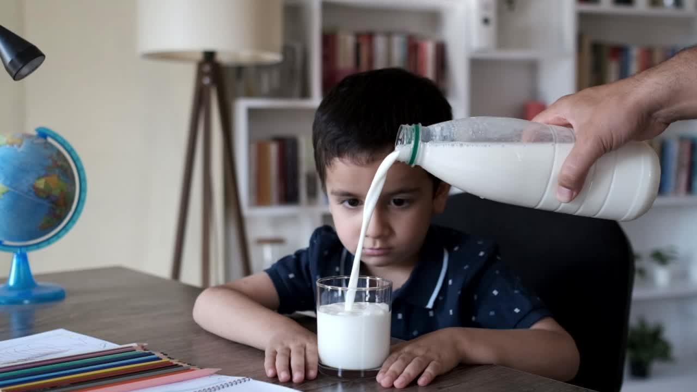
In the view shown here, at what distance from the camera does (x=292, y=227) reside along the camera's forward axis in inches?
127

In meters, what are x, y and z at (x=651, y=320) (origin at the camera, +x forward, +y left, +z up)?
(3.73, -1.48, -0.61)

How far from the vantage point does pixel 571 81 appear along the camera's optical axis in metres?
3.28

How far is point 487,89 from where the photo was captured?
11.4 feet

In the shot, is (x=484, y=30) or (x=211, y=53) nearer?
(x=211, y=53)

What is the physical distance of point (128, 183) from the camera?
10.5ft

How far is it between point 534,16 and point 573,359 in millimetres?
2691

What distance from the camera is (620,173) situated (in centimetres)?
89

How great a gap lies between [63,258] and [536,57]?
2.16 m

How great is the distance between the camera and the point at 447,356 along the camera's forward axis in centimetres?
86

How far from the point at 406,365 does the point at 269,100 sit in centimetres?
220

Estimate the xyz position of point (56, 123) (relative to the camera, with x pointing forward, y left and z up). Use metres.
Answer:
(3.01, 1.15, 0.29)

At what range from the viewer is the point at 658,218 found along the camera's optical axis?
12.2 feet

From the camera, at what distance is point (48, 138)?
1405 mm

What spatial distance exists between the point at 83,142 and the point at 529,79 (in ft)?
6.59

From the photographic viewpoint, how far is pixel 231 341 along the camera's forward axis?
1017mm

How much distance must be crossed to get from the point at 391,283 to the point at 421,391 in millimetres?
121

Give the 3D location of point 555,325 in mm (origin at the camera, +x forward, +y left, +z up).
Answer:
(1045, -284, -178)

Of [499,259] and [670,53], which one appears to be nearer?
[499,259]

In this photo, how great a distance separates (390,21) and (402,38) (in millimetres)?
205

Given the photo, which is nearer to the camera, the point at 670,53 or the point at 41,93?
the point at 41,93

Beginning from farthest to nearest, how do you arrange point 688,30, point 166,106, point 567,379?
point 688,30, point 166,106, point 567,379

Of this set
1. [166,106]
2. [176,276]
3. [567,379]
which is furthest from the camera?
[166,106]
